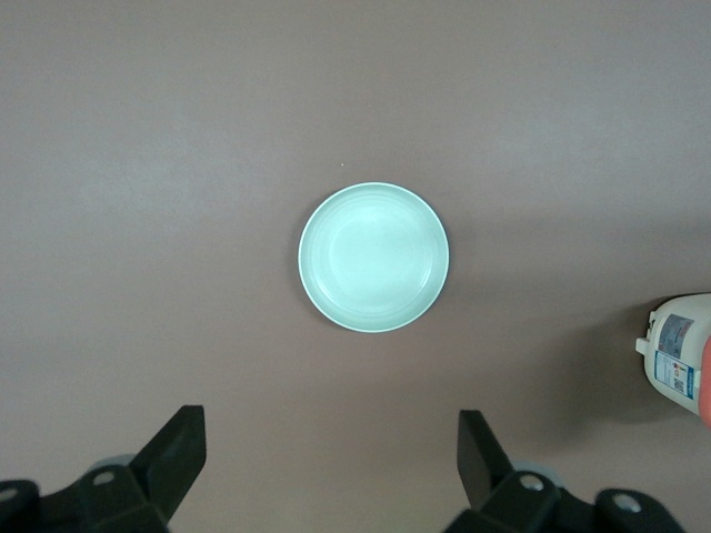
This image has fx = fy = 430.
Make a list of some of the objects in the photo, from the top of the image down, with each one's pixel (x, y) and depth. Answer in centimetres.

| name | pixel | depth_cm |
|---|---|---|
| mint green plate | [373, 257] | 54.8 |
| white plastic bottle | [676, 348] | 49.9 |

